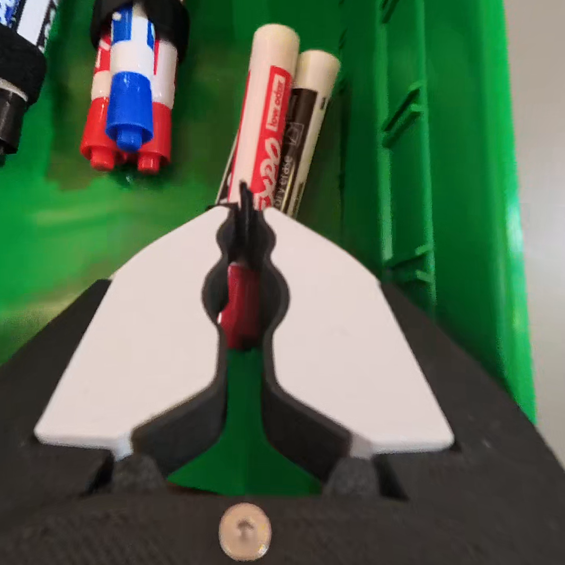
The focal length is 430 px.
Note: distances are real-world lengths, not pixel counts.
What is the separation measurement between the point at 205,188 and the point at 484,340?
13.2 centimetres

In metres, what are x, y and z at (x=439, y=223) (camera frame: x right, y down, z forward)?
(0.039, -0.016, 0.109)

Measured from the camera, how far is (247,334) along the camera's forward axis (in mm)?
149

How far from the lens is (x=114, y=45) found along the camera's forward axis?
15.3 centimetres

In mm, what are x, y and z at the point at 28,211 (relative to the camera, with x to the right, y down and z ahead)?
(-114, -33, 180)

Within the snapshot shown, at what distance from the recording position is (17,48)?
159mm

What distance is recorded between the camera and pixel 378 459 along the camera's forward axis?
0.068 meters

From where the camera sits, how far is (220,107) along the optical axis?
0.620 ft

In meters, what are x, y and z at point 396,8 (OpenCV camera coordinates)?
(0.037, -0.090, 0.133)

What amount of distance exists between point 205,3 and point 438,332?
19.2 centimetres

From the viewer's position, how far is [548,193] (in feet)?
0.644

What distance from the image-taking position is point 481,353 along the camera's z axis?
0.305ft

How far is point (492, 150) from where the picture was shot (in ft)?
0.292

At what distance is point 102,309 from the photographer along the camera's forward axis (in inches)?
3.41
